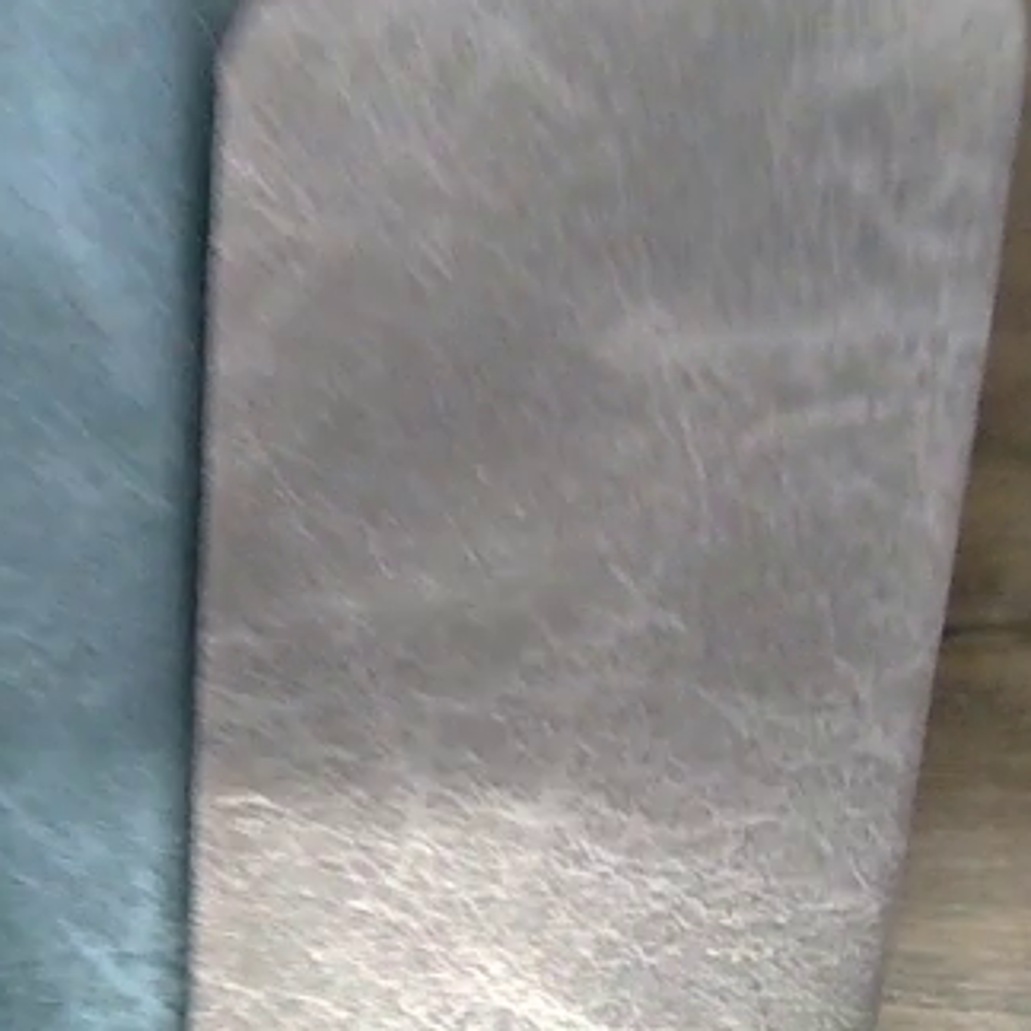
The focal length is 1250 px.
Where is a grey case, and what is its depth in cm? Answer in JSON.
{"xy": [606, 240], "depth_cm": 9.9}
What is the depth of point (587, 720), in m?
0.107
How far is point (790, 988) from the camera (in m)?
0.103
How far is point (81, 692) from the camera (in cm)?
12.7
